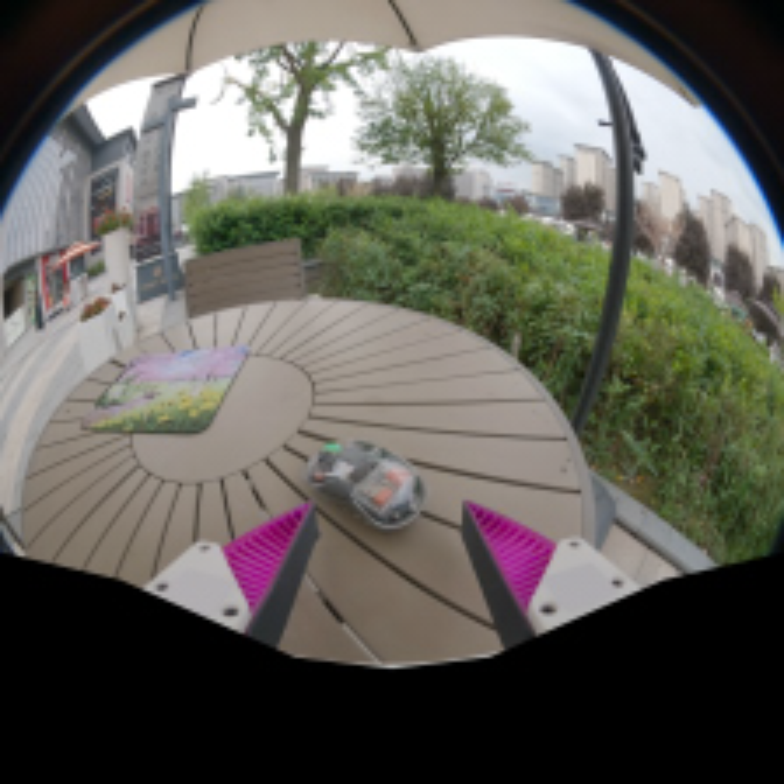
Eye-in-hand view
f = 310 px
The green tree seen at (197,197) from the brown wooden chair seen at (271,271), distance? Approximately 442.5cm
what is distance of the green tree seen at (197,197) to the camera Approximately 339.1cm
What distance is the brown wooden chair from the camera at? Approximately 107.2cm
